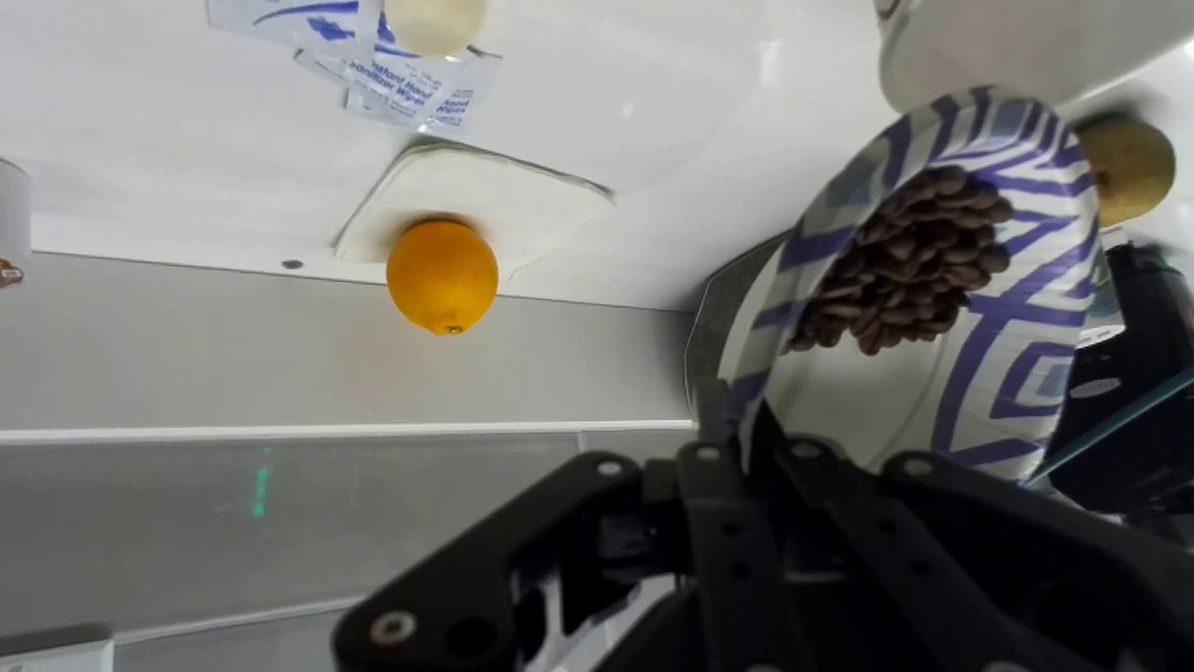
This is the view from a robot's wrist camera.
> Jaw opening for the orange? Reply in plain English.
Around 2.4 inches, I'd say.
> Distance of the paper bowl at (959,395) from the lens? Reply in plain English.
I'd estimate 7.5 inches.
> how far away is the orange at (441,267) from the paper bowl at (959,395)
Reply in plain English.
roughly 10.6 inches
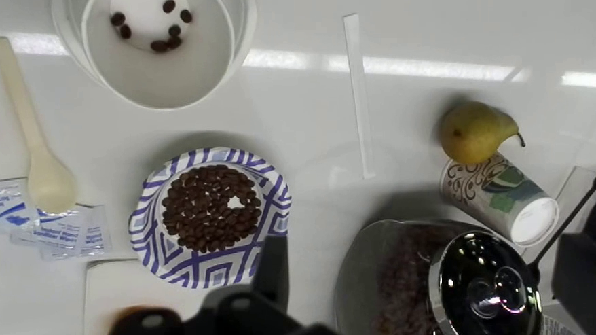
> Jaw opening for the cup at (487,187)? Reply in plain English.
Around 2.7 inches, I'd say.
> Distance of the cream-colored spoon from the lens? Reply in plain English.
I'd estimate 16.4 inches.
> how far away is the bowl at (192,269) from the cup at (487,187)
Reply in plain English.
roughly 12.4 inches
